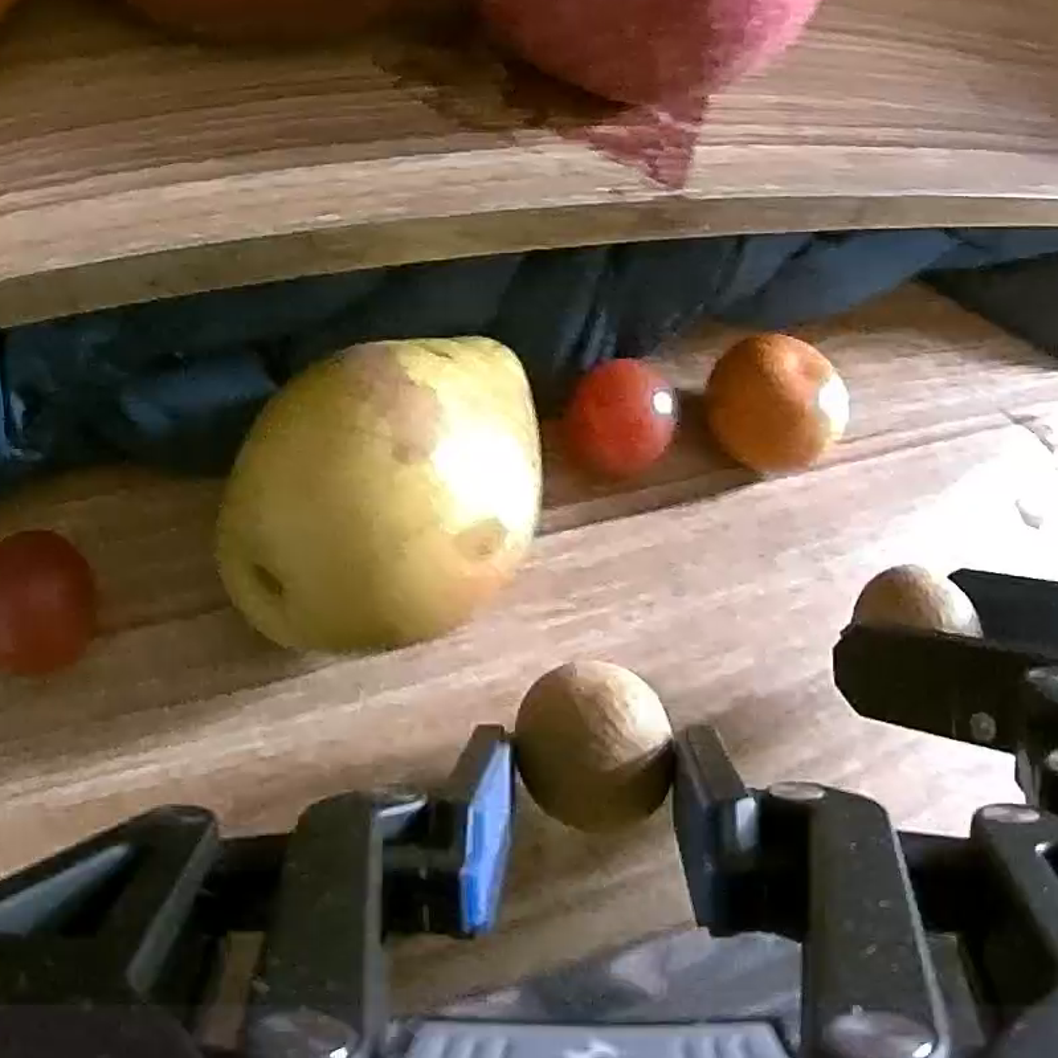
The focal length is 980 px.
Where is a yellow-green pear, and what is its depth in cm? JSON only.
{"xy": [387, 494], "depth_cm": 14.5}
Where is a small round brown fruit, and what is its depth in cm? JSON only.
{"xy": [595, 746], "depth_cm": 14.2}
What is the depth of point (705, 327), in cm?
24.7
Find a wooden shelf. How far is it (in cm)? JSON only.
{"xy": [981, 99], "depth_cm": 22.7}
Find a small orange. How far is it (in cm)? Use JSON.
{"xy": [773, 401], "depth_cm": 21.2}
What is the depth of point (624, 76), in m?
0.16
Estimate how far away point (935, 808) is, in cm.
20.1
